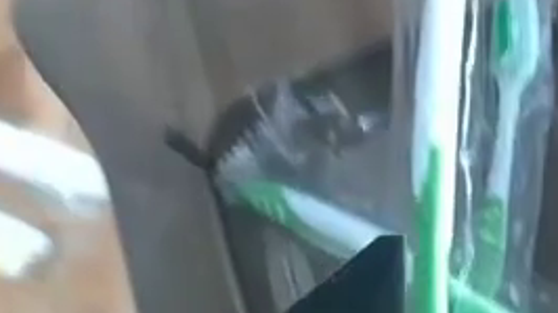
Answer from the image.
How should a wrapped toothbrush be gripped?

Gently, around the handle.

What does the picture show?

A blurry close-up shows toothbrushes in clear plastic wrapping by a grey-brown surface, with a dark pointed shape at the bottom edge.

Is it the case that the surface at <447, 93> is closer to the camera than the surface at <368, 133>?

yes

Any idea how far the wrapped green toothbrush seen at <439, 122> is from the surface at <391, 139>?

5.7 cm

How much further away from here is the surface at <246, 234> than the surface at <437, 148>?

6.1 cm

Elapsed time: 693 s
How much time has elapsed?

693 seconds have elapsed.

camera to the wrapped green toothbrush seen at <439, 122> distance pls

14.3 cm

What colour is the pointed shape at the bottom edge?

It is black.

